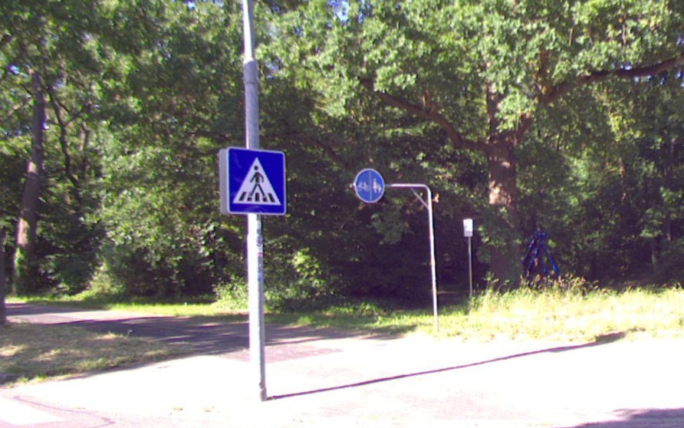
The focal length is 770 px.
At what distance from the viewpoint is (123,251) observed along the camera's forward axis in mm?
30724

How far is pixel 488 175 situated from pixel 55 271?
22608mm

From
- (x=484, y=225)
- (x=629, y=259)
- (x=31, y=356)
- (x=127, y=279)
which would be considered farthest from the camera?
(x=629, y=259)

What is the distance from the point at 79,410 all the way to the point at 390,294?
16103mm

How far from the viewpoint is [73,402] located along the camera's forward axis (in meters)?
10.1

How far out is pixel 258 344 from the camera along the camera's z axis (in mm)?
15031

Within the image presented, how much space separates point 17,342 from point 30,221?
76.4 feet

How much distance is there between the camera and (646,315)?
1688 cm

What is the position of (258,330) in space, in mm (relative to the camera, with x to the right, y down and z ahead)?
(-1806, 2563, 17670)

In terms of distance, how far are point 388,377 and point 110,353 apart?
565 centimetres

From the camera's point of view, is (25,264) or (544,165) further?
(25,264)

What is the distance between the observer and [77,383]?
38.0ft

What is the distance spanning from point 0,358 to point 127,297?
16.1 meters

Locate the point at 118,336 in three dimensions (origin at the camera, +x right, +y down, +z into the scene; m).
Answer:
(-4.87, 2.68, 18.13)

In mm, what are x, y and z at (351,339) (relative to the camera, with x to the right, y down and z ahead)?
(215, 2443, 15462)

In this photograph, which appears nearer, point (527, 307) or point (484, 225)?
point (527, 307)

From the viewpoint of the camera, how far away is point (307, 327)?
1787 cm

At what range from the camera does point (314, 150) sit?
24252 mm

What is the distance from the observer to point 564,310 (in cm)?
1736

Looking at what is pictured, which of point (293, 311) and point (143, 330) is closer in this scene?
point (143, 330)

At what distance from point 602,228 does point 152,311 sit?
101 feet

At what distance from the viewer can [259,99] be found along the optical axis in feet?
64.7

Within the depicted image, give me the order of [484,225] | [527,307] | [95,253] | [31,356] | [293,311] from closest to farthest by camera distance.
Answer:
[31,356] → [527,307] → [293,311] → [484,225] → [95,253]
